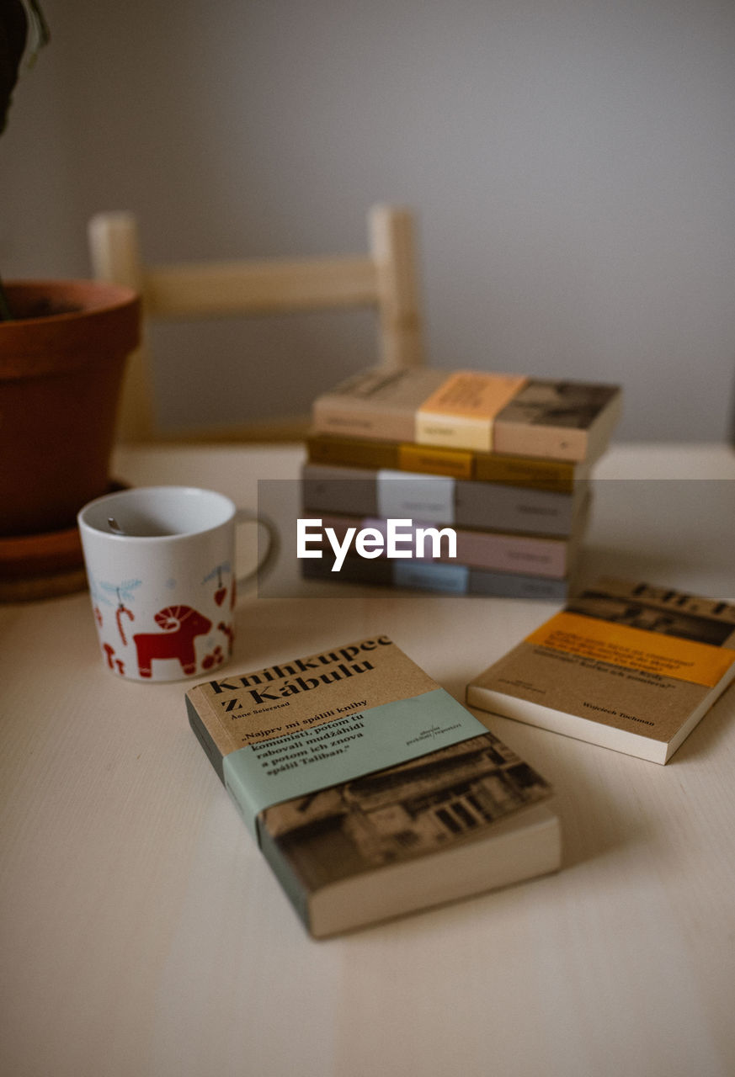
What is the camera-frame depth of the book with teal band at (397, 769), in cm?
41.8
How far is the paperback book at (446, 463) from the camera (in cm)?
66.8
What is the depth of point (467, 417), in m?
0.69
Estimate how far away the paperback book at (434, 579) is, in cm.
69.1
